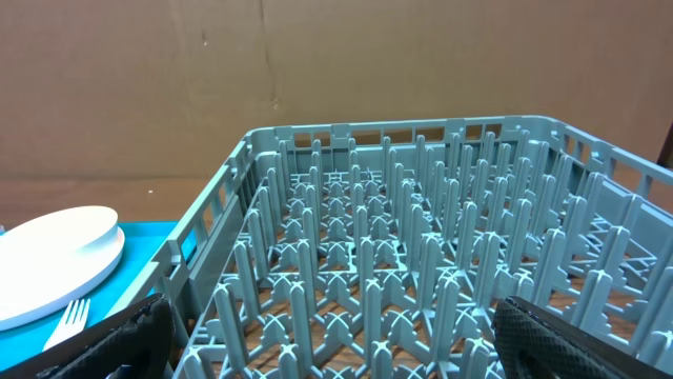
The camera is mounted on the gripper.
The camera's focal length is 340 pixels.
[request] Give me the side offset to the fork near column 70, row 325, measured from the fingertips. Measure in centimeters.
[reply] Left by 24.9 cm.
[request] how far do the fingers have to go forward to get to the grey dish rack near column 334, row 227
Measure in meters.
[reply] 0.298 m.
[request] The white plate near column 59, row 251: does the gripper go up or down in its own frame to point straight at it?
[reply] Down.
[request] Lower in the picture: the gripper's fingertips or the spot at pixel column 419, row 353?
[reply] The spot at pixel column 419, row 353.
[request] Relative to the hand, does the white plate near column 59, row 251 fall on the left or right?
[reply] Left.
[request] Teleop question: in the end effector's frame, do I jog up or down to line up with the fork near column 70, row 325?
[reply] Down.
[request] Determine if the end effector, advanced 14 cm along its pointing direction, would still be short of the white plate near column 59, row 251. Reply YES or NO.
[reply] YES.
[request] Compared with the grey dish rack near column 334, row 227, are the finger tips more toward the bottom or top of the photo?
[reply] Bottom.
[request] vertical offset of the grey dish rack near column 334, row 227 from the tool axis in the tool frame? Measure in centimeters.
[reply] Down by 15.3 cm.
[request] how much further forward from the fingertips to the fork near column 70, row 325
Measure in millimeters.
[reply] 162 mm.
